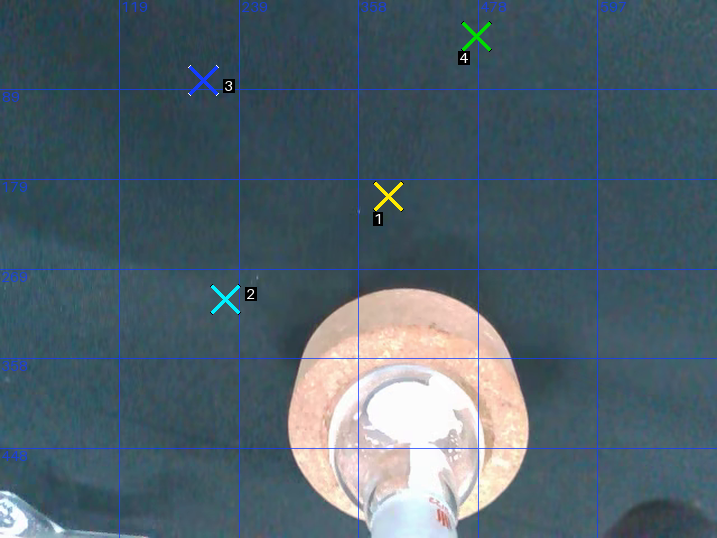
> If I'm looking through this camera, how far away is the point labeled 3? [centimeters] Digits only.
21.6
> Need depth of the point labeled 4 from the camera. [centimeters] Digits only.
20.5
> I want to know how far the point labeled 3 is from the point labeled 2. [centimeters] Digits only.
7.6
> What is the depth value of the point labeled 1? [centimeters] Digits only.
22.6
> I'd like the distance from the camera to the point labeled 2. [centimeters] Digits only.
24.5
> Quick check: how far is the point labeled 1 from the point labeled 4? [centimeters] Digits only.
5.6
